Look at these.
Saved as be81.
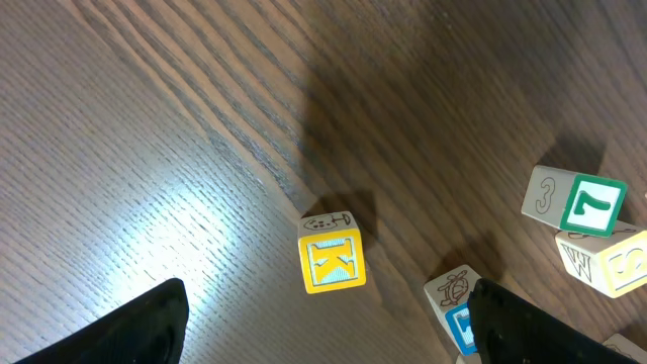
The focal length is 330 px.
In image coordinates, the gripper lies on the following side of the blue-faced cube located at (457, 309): left.
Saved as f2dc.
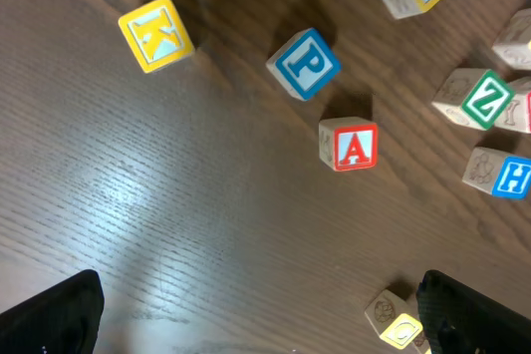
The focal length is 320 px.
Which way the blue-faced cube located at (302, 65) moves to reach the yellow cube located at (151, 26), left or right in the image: left.
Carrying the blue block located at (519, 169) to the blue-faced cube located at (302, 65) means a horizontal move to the left in the frame.
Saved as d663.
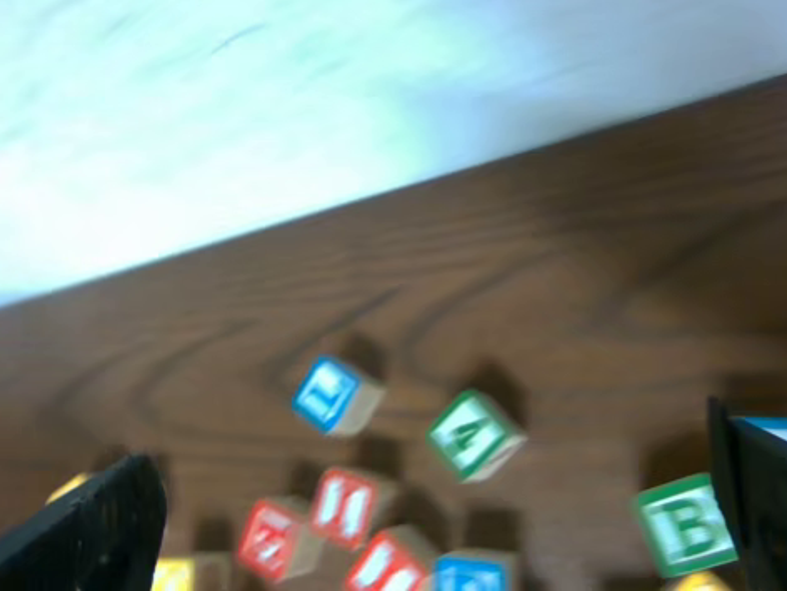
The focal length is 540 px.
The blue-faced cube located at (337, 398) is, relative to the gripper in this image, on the left.
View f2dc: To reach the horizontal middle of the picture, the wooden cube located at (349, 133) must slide left.
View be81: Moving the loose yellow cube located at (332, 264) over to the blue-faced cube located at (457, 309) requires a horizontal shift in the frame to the right.
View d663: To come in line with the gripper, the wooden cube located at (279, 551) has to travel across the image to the right.
